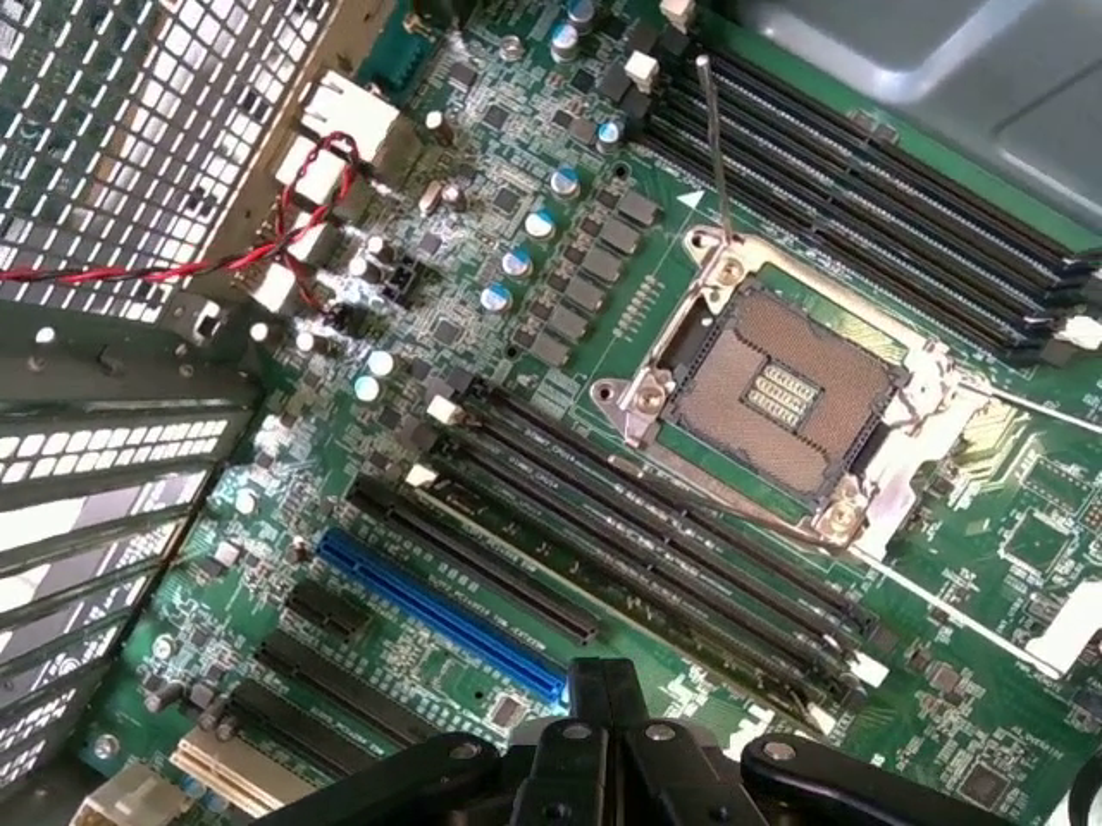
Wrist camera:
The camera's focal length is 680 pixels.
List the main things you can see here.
Motherboard, CPU socket, memory slots, expansion slots, twisted wires, metal case, black gripper
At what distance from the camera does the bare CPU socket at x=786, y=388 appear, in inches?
8.4in
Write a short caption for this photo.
A black gripper reaches over a green computer motherboard inside a metal case.
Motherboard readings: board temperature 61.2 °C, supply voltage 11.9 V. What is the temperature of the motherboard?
61.2 °C
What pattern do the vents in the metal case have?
They have rows of small openings that form a grid.
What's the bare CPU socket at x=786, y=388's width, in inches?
2.3in
